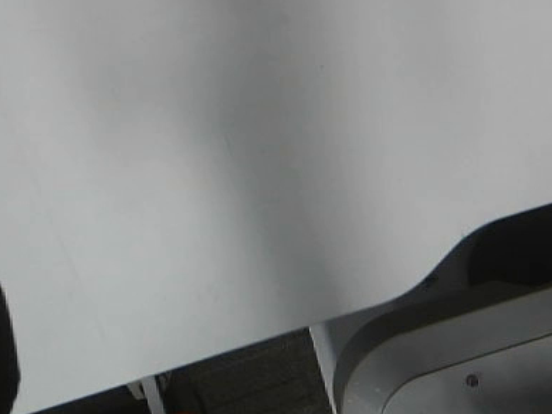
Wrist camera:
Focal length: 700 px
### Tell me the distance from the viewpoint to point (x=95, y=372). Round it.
13 inches.

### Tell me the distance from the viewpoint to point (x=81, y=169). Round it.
12 inches.

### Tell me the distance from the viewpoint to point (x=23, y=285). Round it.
13 inches.

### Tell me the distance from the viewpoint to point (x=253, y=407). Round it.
52 inches.

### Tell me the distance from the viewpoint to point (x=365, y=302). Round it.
13 inches.

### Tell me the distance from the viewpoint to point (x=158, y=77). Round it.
12 inches.

